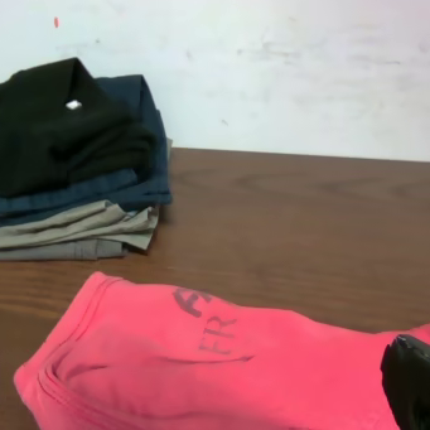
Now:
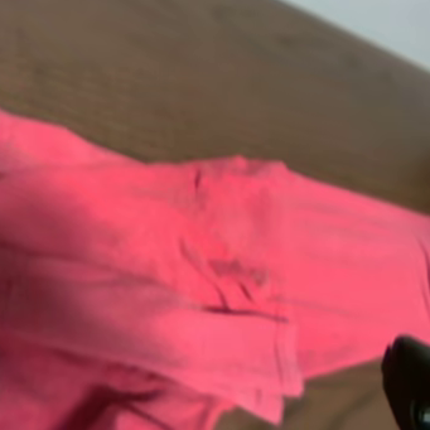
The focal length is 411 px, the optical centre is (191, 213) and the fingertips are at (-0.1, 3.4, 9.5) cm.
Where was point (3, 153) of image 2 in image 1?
[246, 339]
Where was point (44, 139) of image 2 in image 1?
[278, 322]
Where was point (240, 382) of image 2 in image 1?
out of view
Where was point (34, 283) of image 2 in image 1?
out of view
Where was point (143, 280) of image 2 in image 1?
out of view
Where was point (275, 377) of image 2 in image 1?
out of view
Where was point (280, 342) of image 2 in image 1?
out of view
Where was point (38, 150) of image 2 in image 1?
[274, 333]
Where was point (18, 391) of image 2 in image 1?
out of view
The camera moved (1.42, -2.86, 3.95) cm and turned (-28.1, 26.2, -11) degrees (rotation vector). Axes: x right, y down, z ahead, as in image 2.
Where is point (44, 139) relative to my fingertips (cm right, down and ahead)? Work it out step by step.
Same point in image 1: (278, 322)
Lens distortion: small
With the camera's turn undone = (278, 322) rotated by (28.1, -26.2, 11) degrees = (81, 110)
Parallax in x = 81 − 44 = 37 px
Pixels from centre = 81 − 191 = -110 px
Depth = (focal length × move right − pixels from centre × move ahead) / parallax = (411 × 1.42 − (-110) × 3.95) / 37 = (583.62 − (-434.5)) / 37 = 1018.12 / 37 = 27.5 cm
Right of the camera = (x − centre x) × depth / focal length = (44 − 191) × 27.5 / 411 = -9.8 cm
Down from the camera = (y − centre y) × depth / focal length = (139 − 213) × 27.5 / 411 = -5.0 cm
Offset = (right, down, depth) − fingertips = (-9.8, -5.0, 27.5) − (-0.1, 3.4, 9.5) = (-9.7, -8.4, 18.0) cm
Between the fingers? no
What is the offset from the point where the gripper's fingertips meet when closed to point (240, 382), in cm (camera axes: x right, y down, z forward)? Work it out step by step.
Same point in image 1: out of view, so can't triangulate
Estimated depth ≈ 25.5 cm
Right of the camera = (x − centre x) × depth / focal length = (240 − 191) × 25.5 / 411 = 3.0 cm
Down from the camera = (y − centre y) × depth / focal length = (382 − 213) × 25.5 / 411 = 10.5 cm
Offset = (right, down, depth) − fingertips = (3.0, 10.5, 25.5) − (-0.1, 3.4, 9.5) = (3.1, 7.1, 16.0) cm
Between the fingers? no
